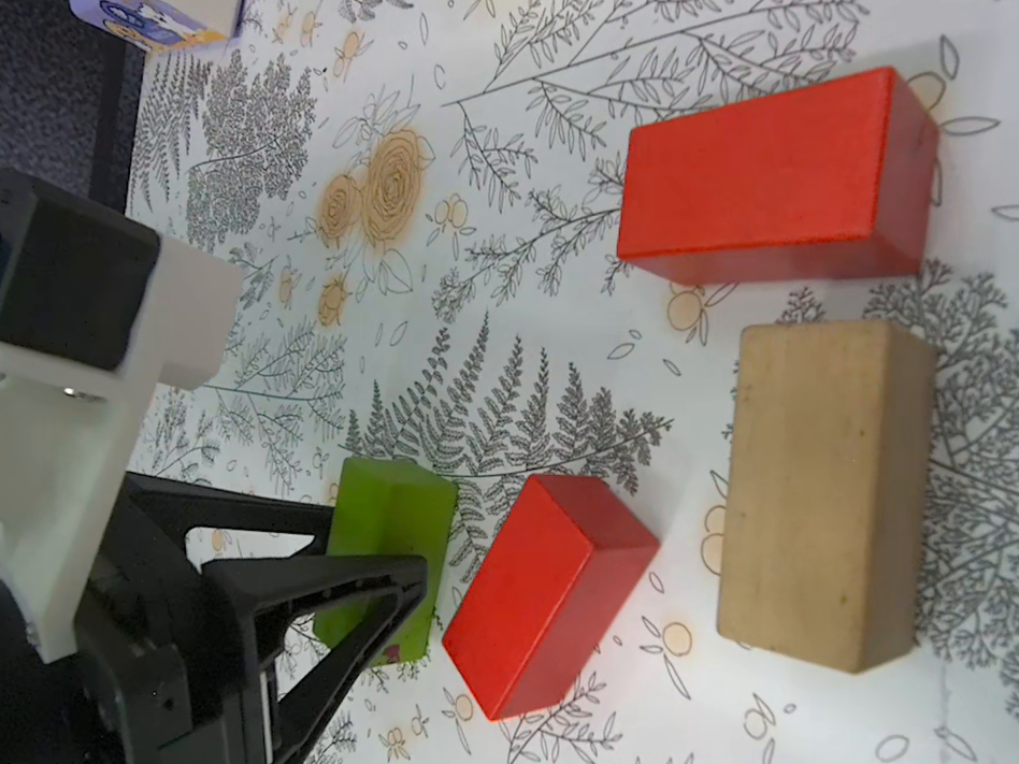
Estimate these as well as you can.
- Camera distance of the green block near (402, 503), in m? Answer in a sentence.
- The range from the camera to the green block near (402, 503) is 0.234 metres.
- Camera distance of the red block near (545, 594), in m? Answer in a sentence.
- The range from the camera to the red block near (545, 594) is 0.181 metres.
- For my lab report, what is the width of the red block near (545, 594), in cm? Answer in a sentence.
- For the red block near (545, 594), the width is 3.8 centimetres.
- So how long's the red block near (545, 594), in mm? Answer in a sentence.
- The estimated length of the red block near (545, 594) is 64 millimetres.
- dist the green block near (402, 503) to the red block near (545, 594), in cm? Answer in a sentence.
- The green block near (402, 503) and the red block near (545, 594) sit about 7.2 centimetres from each other.
